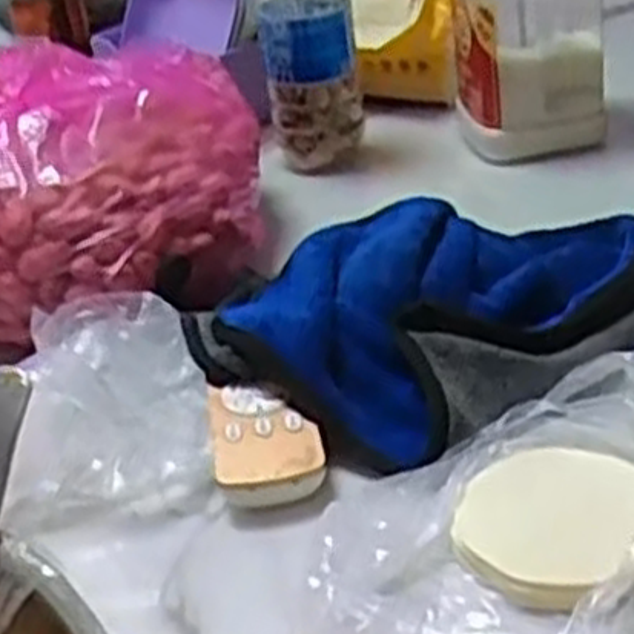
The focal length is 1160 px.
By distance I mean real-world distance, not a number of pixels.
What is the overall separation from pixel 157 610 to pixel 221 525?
0.053 meters

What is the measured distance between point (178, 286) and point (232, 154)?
88mm

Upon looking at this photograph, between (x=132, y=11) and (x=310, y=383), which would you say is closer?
(x=310, y=383)

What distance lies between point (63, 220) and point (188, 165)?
8.0cm

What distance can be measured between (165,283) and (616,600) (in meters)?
0.297

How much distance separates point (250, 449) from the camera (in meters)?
0.494

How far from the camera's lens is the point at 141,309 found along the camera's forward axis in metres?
0.564

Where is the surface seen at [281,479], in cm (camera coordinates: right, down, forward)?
(-1.4, 6.6, 47.5)

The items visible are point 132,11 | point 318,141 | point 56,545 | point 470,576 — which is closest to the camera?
point 470,576

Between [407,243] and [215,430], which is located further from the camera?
[407,243]

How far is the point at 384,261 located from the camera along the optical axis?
1.838 ft

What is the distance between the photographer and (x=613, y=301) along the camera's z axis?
55.3 cm

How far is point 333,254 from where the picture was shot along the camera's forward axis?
1.884 feet

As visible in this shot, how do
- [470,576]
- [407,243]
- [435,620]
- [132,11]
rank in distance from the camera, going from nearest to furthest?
[435,620], [470,576], [407,243], [132,11]

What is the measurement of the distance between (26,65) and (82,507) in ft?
0.959

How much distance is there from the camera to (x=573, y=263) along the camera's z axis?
565 millimetres

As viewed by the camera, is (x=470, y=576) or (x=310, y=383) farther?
(x=310, y=383)

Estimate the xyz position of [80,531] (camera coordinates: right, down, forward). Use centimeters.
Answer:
(-9.8, 8.9, 48.9)

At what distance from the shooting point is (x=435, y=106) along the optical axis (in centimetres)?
84.5

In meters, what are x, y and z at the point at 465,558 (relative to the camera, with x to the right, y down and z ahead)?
(0.056, 0.090, 0.433)

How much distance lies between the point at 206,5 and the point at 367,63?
0.128 meters

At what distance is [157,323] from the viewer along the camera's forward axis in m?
0.558

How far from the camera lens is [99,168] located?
593mm
